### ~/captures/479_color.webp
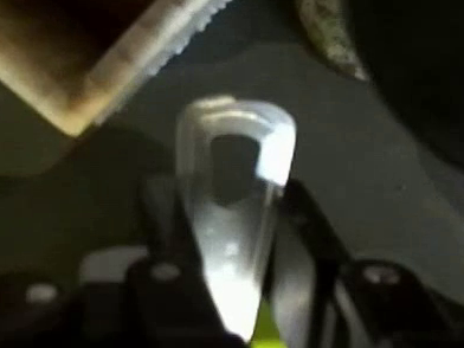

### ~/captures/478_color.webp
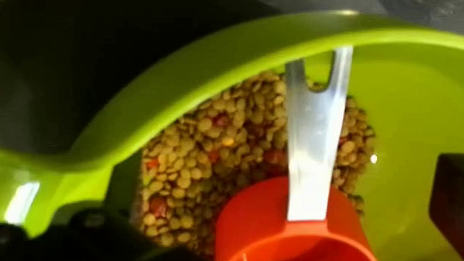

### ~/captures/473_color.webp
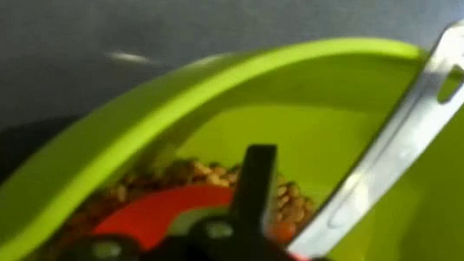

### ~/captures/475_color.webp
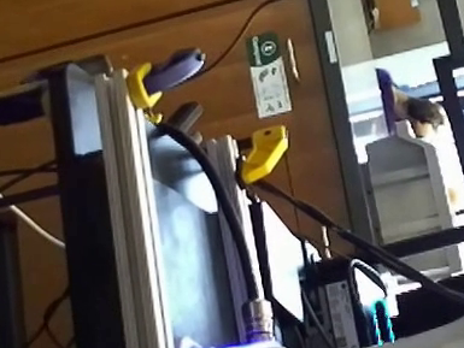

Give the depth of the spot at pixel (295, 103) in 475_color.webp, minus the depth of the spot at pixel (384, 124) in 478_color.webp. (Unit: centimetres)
164.3 cm
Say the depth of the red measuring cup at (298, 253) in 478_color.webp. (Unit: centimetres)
~24.9 cm
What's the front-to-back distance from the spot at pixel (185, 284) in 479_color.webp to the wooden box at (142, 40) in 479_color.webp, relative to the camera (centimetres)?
~4.4 cm
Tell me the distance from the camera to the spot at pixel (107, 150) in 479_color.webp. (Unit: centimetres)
~26.2 cm
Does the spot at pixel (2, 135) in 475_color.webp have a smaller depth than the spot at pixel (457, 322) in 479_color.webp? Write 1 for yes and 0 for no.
0
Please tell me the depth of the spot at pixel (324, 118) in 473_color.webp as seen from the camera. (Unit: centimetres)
~20.5 cm
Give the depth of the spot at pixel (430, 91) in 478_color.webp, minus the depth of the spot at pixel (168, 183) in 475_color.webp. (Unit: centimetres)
-56.4 cm
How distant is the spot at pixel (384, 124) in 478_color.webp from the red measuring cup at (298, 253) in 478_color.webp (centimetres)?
~6.9 cm
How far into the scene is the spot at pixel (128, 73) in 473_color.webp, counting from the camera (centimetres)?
~20.2 cm
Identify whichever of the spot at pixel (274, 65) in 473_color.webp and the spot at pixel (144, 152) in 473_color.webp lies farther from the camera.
the spot at pixel (144, 152) in 473_color.webp
